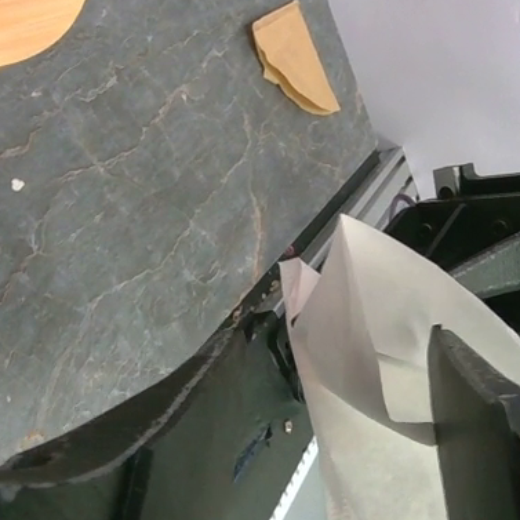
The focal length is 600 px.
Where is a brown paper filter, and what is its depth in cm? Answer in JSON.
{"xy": [283, 39], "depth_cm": 55.6}
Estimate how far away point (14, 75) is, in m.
0.319
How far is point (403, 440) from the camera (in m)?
0.147
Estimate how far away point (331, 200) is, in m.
0.610
